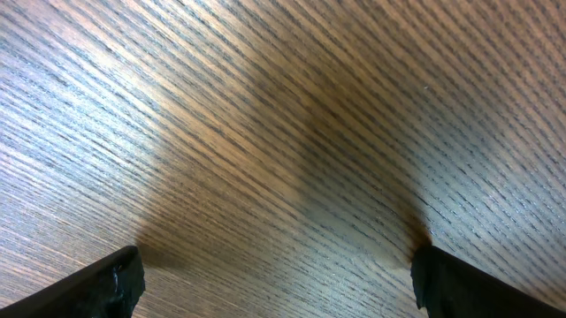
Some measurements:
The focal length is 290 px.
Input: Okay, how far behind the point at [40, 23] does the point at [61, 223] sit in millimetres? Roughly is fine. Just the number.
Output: 26
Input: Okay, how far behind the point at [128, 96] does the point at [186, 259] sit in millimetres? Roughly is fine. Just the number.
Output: 24
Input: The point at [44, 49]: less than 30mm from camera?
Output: no
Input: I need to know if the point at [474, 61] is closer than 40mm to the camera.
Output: no
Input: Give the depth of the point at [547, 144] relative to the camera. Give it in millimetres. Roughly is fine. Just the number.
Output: 81
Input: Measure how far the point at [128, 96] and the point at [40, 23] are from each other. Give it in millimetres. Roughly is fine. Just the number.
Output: 25
